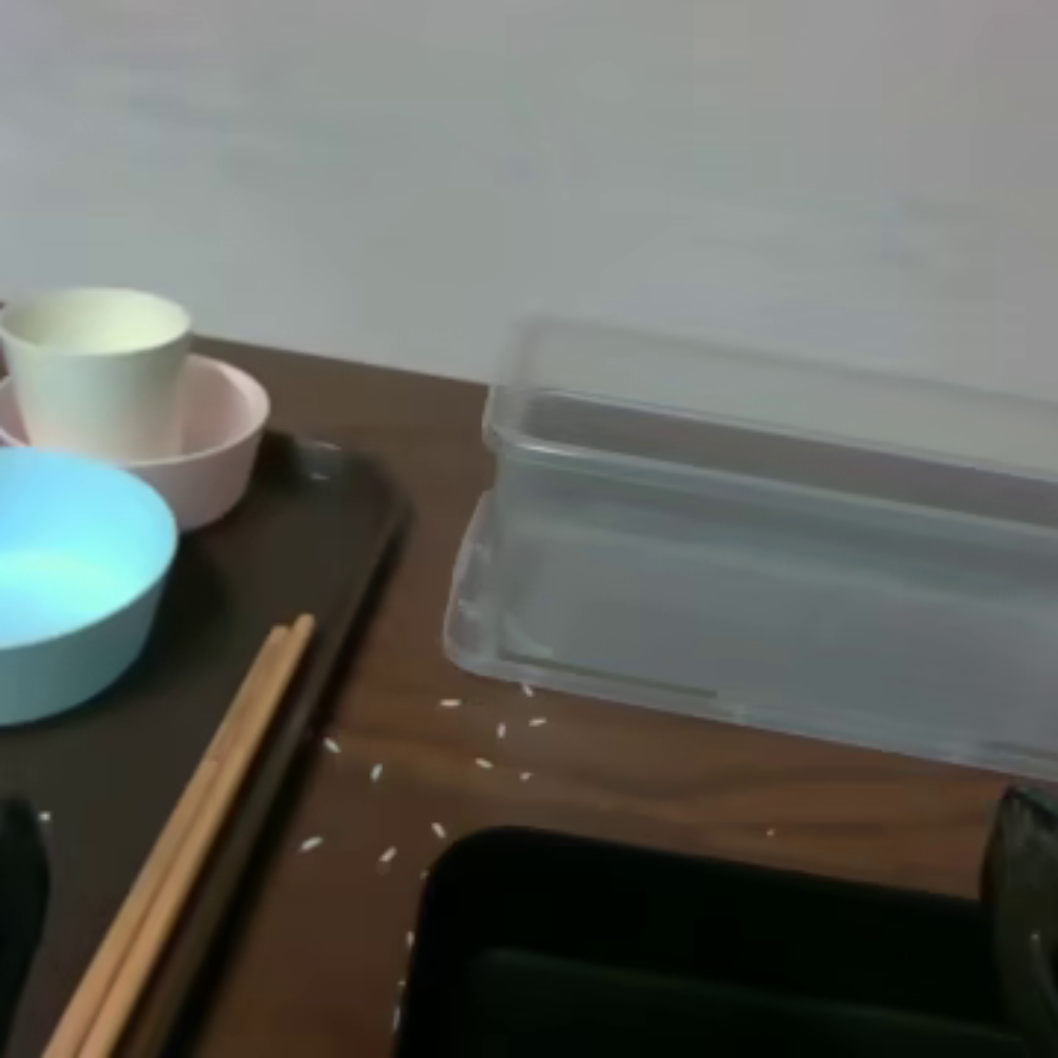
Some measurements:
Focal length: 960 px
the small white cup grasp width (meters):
0.063
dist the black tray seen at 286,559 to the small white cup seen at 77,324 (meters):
0.134
